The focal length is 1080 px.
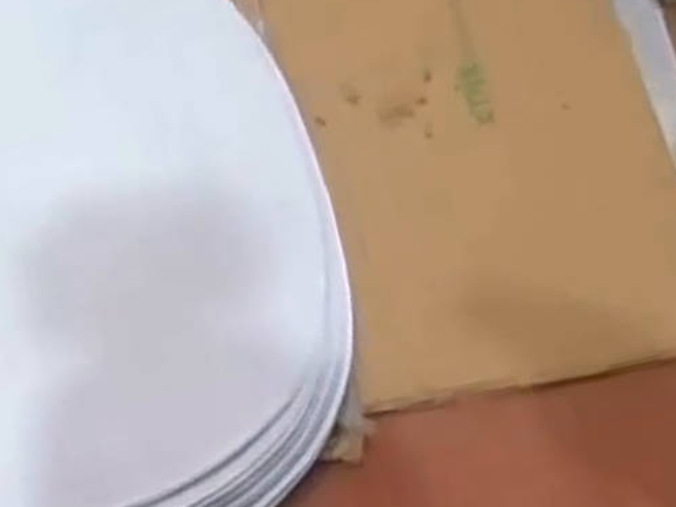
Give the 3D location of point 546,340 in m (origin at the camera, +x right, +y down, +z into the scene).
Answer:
(0.128, 0.056, 0.708)

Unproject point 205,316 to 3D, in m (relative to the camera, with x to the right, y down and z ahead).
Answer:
(-0.079, 0.037, 0.630)

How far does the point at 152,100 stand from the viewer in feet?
2.168

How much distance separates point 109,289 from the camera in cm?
62.2

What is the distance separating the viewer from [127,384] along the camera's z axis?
2.007 feet

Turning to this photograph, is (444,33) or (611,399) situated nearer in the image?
(611,399)

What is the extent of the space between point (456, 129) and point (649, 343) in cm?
18.2

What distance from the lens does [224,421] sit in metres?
0.614

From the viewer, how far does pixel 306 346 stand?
63.7cm

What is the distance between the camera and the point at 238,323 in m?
0.632

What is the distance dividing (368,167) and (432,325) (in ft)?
0.378

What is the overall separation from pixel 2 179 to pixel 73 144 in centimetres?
4.8

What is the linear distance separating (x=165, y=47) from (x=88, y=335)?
0.190 meters

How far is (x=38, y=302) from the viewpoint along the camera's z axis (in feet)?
2.017

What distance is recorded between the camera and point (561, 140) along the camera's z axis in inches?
29.08

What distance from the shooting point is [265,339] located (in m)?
0.632

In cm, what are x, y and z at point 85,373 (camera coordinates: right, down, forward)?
(-14.7, 7.0, 60.9)

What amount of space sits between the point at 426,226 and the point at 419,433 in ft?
0.509

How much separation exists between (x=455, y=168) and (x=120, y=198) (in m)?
0.229
